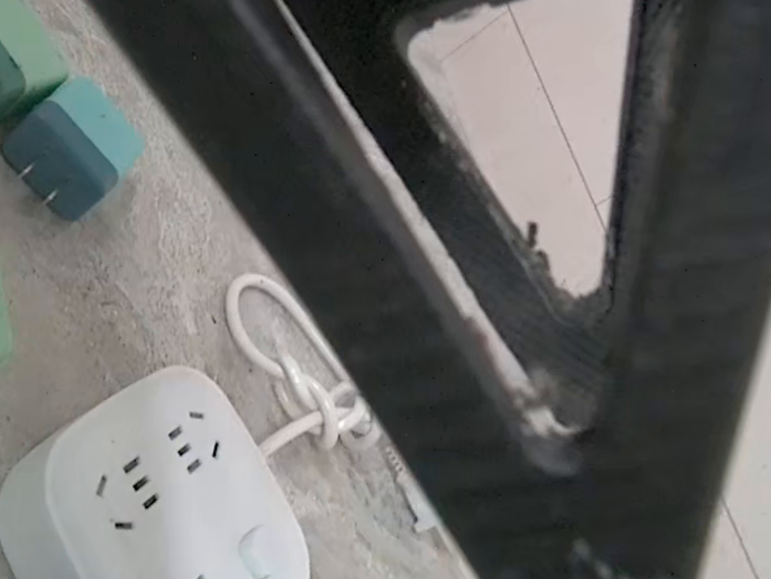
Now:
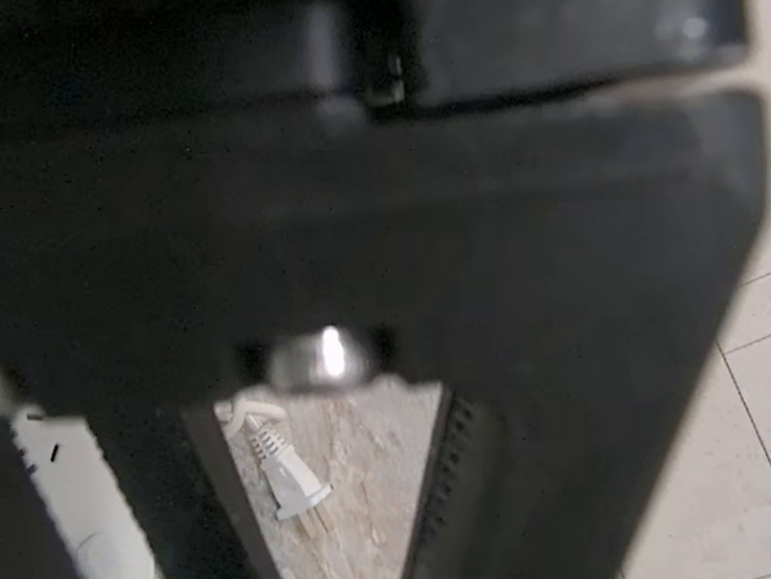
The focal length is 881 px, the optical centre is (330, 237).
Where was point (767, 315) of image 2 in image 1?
out of view
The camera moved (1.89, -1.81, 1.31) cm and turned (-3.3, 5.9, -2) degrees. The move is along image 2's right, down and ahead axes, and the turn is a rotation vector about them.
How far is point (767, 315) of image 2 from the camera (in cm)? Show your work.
In image 1: out of view, so can't triangulate
Depth by eye ≈ 61.8 cm
